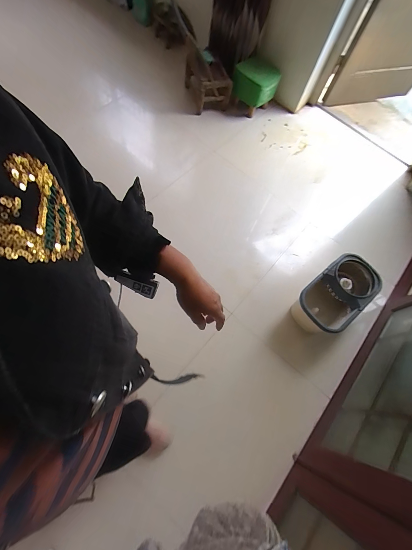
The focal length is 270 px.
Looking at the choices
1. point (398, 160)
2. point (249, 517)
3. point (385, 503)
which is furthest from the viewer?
point (398, 160)

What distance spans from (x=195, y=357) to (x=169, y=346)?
0.497 feet

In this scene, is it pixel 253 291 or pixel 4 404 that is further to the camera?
pixel 253 291

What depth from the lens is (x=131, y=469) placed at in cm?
109.7

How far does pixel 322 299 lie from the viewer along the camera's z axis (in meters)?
1.426

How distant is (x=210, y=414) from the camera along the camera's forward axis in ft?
4.305

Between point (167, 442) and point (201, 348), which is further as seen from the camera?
point (201, 348)

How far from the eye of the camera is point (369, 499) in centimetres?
73.8

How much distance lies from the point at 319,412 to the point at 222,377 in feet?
1.565

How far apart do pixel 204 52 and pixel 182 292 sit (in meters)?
2.056

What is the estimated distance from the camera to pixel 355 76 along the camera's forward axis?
198.7 cm

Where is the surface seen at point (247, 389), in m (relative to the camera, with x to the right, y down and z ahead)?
(0.208, 0.576, 1.341)

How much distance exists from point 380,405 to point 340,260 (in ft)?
2.231

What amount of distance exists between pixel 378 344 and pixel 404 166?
1.521 metres

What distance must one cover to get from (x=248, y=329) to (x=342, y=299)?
508 mm

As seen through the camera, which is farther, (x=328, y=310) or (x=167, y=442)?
(x=328, y=310)

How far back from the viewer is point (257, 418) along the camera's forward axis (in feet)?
4.186

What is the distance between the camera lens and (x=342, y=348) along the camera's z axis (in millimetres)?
1599

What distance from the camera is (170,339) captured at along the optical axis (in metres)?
1.479

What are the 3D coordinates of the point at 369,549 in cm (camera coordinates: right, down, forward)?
(40.6, 68.1, 66.2)

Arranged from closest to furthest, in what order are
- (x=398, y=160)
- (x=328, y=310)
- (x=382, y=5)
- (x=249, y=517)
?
1. (x=249, y=517)
2. (x=328, y=310)
3. (x=382, y=5)
4. (x=398, y=160)

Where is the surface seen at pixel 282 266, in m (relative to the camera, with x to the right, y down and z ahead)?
(0.449, -0.052, 1.573)

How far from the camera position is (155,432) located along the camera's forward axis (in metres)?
1.110
